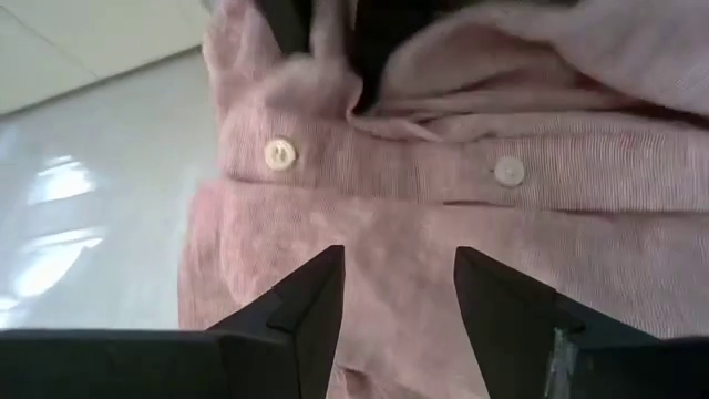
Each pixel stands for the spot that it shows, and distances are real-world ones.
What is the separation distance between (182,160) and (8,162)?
211mm

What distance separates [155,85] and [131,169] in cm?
9.0

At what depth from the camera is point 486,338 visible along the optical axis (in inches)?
3.30

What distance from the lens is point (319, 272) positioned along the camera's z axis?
8.5cm

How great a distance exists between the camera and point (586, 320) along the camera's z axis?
0.062 metres

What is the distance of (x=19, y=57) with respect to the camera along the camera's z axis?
31.8 cm

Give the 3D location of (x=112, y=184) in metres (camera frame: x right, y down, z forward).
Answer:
(-0.203, -0.015, 0.295)

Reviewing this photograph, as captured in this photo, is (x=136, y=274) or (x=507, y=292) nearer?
(x=507, y=292)

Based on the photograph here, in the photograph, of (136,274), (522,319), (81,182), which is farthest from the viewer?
(81,182)

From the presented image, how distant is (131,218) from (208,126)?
0.305 ft

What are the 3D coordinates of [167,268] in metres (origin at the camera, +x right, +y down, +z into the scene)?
(-0.130, 0.045, 0.245)

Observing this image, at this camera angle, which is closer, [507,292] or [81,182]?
[507,292]

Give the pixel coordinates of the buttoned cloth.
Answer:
[388, 166]

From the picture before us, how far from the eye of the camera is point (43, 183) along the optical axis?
319 mm

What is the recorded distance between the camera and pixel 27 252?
0.946 ft

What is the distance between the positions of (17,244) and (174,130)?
160 millimetres

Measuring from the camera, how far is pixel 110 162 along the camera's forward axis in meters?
0.307

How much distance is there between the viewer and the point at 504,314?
0.075 metres
